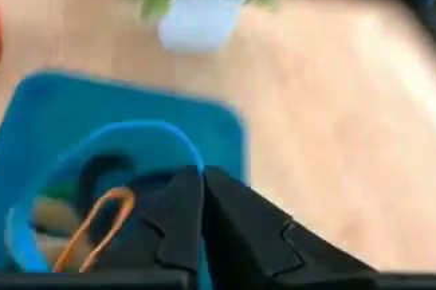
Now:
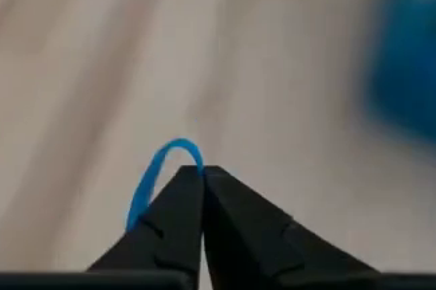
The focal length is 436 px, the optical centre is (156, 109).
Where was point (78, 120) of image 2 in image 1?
out of view
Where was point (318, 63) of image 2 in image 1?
out of view
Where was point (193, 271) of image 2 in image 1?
on the gripper
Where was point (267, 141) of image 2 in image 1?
out of view
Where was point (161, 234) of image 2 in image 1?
on the gripper
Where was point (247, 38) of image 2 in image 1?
out of view
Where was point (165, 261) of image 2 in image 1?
on the gripper
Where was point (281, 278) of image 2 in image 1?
on the gripper
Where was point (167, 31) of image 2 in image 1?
out of view
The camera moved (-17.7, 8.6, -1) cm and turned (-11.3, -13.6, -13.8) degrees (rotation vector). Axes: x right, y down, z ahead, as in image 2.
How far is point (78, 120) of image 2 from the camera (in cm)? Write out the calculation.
In image 1: out of view, so can't triangulate
Depth by eye ≈ 20.1 cm
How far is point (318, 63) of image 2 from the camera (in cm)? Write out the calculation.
In image 1: out of view, so can't triangulate
Depth by eye ≈ 23.7 cm
